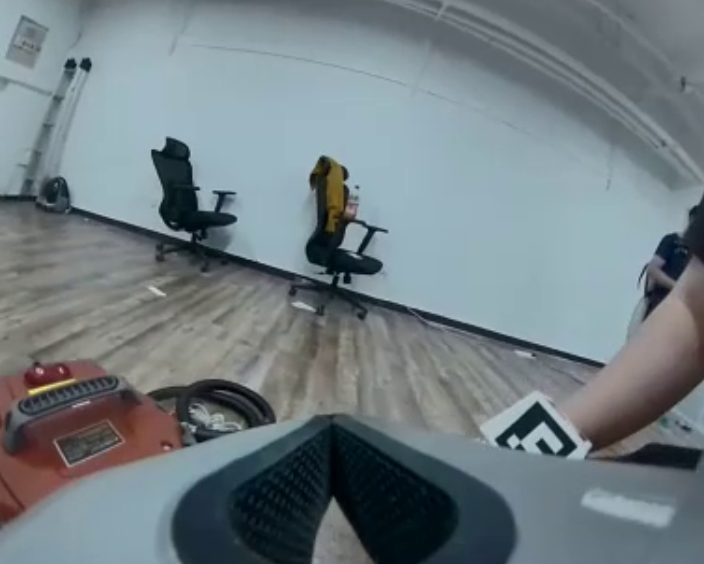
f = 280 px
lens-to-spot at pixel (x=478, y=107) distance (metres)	2.46
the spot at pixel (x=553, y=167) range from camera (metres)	2.58
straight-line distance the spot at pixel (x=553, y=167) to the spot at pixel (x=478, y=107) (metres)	1.03
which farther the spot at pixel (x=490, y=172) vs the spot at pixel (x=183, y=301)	spot at pixel (x=490, y=172)
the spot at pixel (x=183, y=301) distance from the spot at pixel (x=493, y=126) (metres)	3.13
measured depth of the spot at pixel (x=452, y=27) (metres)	2.20
